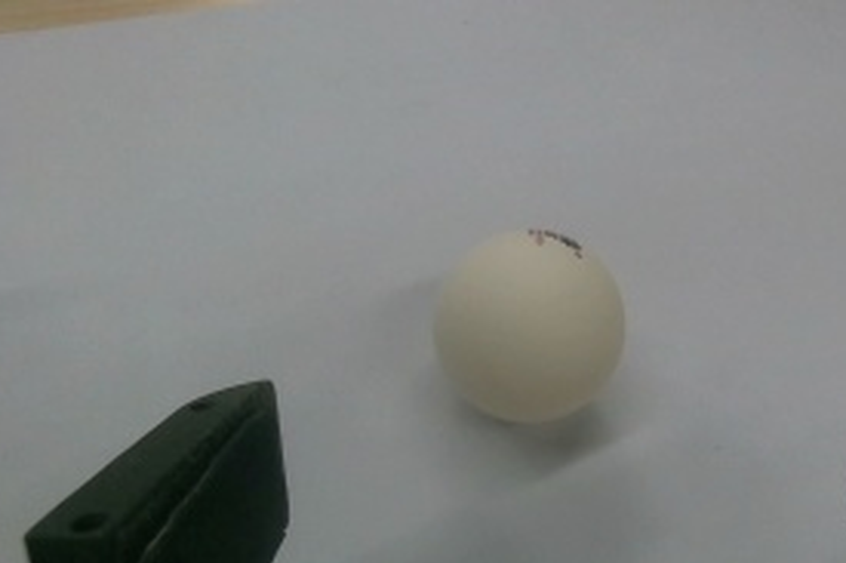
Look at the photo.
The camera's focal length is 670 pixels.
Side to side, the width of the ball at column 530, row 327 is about 37 millimeters.
